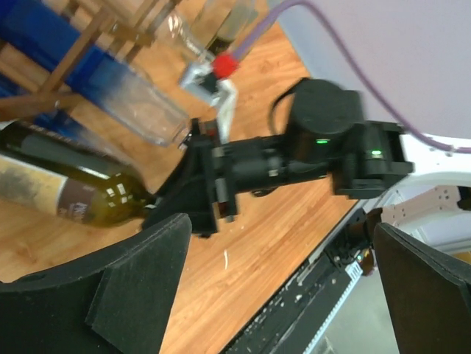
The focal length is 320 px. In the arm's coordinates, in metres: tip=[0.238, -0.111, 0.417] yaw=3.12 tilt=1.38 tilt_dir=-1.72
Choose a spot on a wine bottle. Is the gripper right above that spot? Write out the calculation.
Wine bottle: at (30, 167)
Going straight down, the gripper lands at: (113, 296)
Error right in the picture: about -0.123 m
Error up in the picture: about 0.077 m
Picture right, in the arm's axes = (cos(yaw), sin(yaw)) = (cos(3.12), sin(3.12)) = (-1.000, 0.022)
Picture up, in the arm's axes = (-sin(yaw), cos(yaw)) = (-0.022, -1.000)
Move = error right * picture right + error up * picture up = -0.123 * (-1.000, 0.022) + 0.077 * (-0.022, -1.000) = (0.121, -0.080) m
Target = tip + move = (0.238, -0.111) + (0.121, -0.080) = (0.359, -0.191) m
Distance to move = sqrt(0.121^2 + (-0.080)^2) = 0.145 m
Lined up (within 0.02 m)? 0.145 >= 0.02, so no
